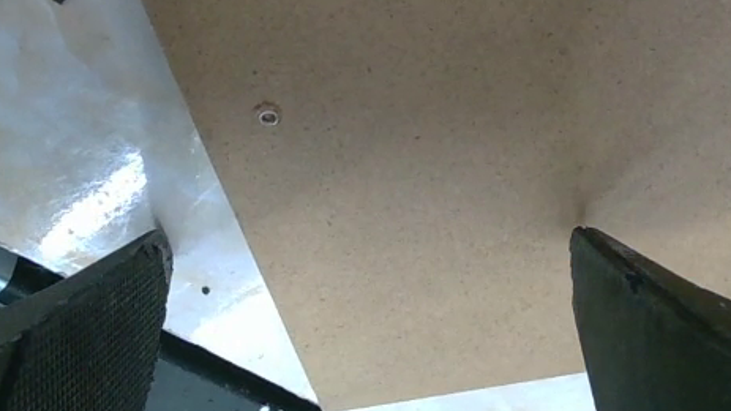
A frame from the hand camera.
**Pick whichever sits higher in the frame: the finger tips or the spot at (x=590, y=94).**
the spot at (x=590, y=94)

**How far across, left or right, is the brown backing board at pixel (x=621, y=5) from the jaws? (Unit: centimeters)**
4 cm right

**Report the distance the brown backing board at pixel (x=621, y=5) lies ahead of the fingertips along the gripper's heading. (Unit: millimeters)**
13 mm

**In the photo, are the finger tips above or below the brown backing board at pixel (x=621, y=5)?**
below

